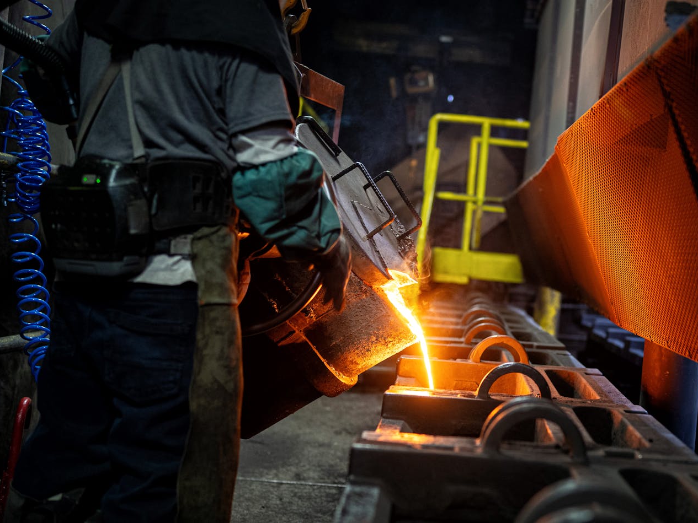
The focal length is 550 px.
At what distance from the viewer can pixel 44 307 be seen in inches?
86.1

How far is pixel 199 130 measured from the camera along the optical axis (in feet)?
4.17

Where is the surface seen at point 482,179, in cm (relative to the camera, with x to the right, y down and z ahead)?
(130, -79, 534)

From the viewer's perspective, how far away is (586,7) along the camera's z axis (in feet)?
10.1

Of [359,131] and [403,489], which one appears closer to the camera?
[403,489]

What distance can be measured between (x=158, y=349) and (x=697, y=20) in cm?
121

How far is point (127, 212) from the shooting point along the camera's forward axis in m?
1.22

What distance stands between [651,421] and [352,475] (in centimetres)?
81

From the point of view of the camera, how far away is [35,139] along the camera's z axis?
6.74 ft

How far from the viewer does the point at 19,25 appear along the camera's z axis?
213cm

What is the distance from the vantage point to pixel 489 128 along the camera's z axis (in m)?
5.43

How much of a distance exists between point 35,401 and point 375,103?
5.99 metres

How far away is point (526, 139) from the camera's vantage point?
714 cm

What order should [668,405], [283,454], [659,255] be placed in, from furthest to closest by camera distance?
[283,454] → [668,405] → [659,255]

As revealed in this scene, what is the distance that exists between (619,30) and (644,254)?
1.05 metres

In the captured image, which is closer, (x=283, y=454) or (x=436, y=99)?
(x=283, y=454)

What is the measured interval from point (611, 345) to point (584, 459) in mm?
2599

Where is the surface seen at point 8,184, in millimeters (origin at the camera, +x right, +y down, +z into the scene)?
(-1351, -306, 2126)

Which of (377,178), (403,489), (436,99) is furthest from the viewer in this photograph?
(436,99)

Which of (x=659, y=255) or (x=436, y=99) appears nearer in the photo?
(x=659, y=255)

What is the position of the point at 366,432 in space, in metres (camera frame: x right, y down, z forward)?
(0.04, 0.38, 1.21)

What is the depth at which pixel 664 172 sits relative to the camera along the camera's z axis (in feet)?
4.38

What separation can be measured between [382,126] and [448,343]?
538 centimetres
